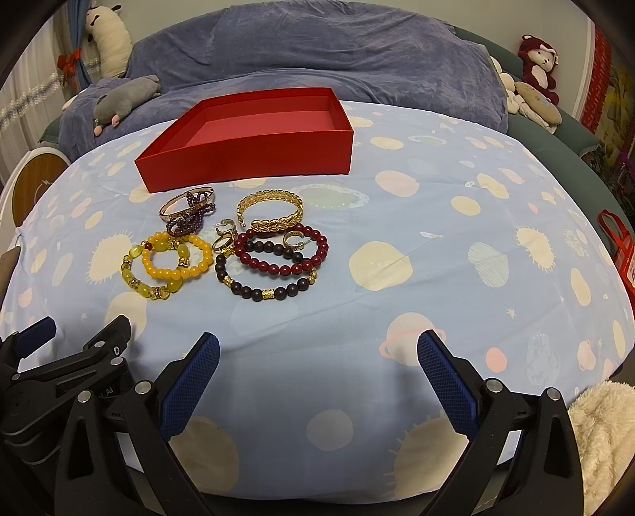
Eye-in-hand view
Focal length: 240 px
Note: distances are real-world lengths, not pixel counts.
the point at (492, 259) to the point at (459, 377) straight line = 6.1 in.
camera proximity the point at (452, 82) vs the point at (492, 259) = The point at (492, 259).
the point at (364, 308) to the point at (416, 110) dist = 19.8 in.
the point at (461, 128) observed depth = 15.4 in.
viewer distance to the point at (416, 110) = 17.1 in.
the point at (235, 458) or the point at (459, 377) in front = The point at (459, 377).
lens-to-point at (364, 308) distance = 6.1 in.
